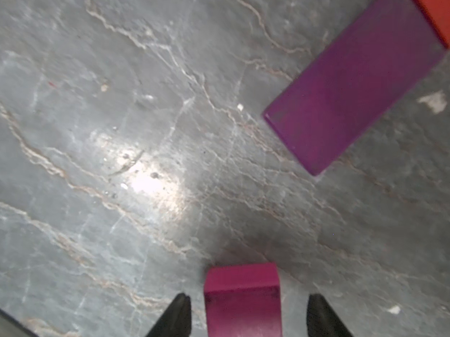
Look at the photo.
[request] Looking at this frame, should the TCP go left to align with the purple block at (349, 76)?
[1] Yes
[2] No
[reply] [2]
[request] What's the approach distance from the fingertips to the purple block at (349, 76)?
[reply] 2.3 cm.
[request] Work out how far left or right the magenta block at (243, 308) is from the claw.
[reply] Left 0.5 cm.
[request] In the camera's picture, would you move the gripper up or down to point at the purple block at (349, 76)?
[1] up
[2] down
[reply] [1]
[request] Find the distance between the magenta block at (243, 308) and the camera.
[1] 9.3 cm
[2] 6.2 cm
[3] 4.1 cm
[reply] [1]
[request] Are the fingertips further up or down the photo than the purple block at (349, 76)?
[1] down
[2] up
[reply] [1]
